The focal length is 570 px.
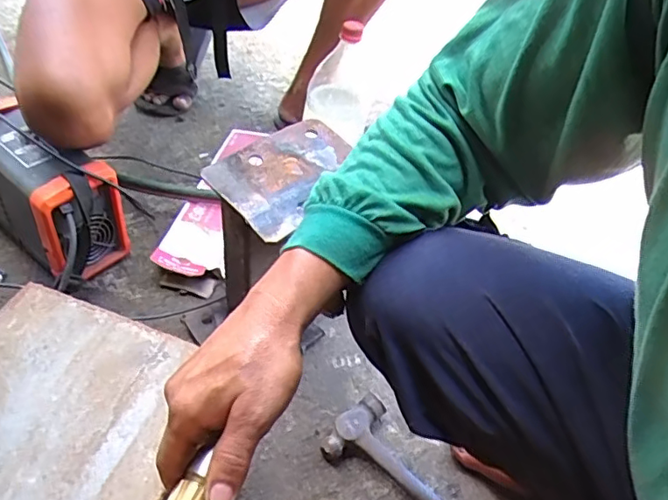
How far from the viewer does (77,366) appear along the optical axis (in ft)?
1.813

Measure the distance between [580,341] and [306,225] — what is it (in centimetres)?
19.9

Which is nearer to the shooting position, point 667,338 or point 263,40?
point 667,338

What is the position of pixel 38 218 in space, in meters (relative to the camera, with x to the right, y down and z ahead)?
(-0.377, -0.041, 0.706)

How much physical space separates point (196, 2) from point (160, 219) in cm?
45.1

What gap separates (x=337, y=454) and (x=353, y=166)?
0.372 meters

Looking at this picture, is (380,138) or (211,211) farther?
(211,211)

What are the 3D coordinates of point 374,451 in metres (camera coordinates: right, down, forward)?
(0.046, 0.233, 0.660)

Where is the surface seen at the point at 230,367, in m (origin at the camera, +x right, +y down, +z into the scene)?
(-0.064, 0.073, 0.350)

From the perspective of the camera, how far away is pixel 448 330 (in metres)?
0.377

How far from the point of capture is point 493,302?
1.265 feet

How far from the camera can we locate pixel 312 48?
1.080 metres

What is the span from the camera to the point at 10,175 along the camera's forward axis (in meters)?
0.737

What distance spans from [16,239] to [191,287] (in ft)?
0.972

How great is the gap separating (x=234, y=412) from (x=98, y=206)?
1.734ft

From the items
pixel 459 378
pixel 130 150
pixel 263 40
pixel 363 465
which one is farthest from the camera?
pixel 263 40

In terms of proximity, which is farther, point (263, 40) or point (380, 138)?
point (263, 40)

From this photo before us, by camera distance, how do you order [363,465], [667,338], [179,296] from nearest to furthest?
[667,338]
[363,465]
[179,296]

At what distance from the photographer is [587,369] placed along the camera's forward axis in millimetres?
386

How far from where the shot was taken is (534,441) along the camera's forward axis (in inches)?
15.64

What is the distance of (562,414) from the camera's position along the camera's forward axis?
38.8 cm

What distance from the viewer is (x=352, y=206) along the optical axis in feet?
1.285

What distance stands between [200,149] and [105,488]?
0.744 metres
